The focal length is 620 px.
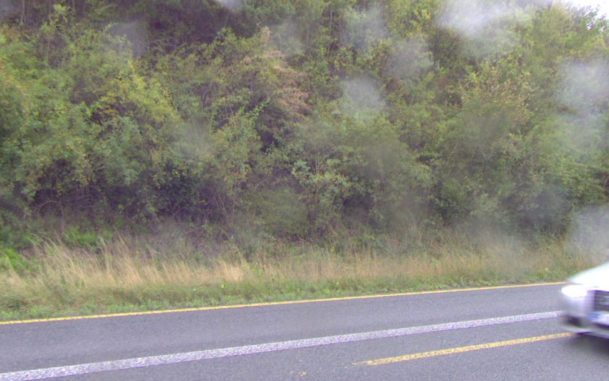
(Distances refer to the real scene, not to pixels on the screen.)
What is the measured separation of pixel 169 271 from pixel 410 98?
14.5 meters

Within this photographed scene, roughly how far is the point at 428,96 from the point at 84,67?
14444mm

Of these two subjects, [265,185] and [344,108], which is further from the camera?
[344,108]

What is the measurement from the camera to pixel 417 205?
20210mm

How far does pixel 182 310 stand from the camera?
912cm

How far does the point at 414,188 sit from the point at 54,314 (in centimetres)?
1320

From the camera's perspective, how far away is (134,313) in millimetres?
8097

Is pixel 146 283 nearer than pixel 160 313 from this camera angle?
No

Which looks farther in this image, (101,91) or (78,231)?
(101,91)

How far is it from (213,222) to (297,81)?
7382mm

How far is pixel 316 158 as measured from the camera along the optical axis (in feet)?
53.8

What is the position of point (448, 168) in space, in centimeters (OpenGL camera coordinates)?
(442, 63, -2023)

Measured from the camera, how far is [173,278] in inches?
411

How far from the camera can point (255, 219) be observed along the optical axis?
1366 centimetres

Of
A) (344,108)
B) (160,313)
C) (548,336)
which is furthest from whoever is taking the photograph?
(344,108)

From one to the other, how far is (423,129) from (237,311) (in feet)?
43.0

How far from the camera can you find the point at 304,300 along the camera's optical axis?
10.1m

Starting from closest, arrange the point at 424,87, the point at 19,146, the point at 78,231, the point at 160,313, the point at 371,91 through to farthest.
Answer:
the point at 160,313
the point at 19,146
the point at 78,231
the point at 371,91
the point at 424,87

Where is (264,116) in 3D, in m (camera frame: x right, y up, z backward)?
(-1.13, 1.93, -16.88)

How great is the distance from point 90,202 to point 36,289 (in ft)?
15.0

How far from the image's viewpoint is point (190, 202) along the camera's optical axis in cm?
1422

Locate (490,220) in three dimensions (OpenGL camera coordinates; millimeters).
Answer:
(5889, -953, -20923)

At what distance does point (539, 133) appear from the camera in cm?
2191
